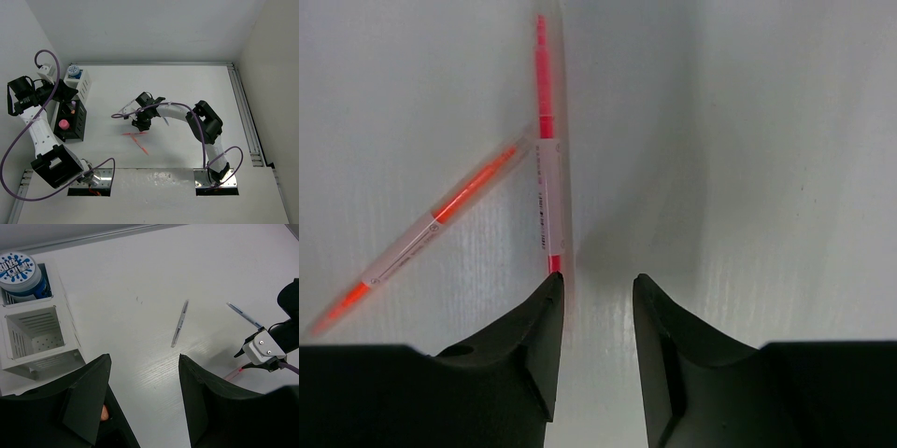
what depth is the straighter orange pen at pixel [545, 139] at
No need to be exact. Answer in a sentence. The z-distance from the camera to the straighter orange pen at pixel [545, 139] is 15 centimeters.
Estimate the distance between the camera and the point at [785, 291]. No need to be exact. Tell me briefly. The point at [785, 291] sits 16 centimeters from the camera.
Tell me how far into the scene the point at [644, 165] sits, measured from the camera. No need to be exact. Answer in a sentence. Looking through the camera, the point at [644, 165] is about 15 centimeters away.
The point at [463, 320] and the point at [864, 131]: which is further from the camera? Answer in a sentence. Between the point at [463, 320] and the point at [864, 131], the one lying at greater depth is the point at [463, 320].
Is it more than 32 centimeters from the camera to the point at [788, 307]? Return a boolean. false
